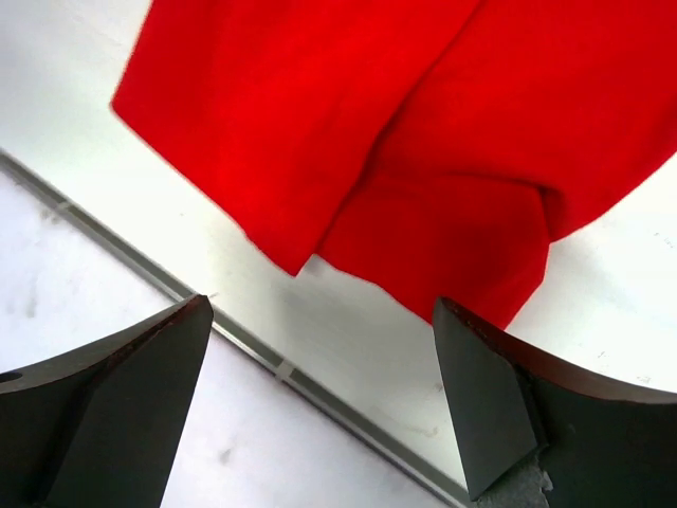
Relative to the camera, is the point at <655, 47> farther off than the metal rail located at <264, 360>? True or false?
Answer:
false
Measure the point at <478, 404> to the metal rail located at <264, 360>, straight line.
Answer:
roughly 14.6 cm
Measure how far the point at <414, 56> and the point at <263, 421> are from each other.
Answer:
roughly 20.5 cm
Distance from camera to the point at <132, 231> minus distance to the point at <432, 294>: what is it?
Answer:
roughly 4.6 cm
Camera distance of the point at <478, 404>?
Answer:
roughly 10.4 cm
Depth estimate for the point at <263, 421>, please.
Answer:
roughly 24.2 cm
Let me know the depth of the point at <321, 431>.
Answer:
roughly 23.1 cm
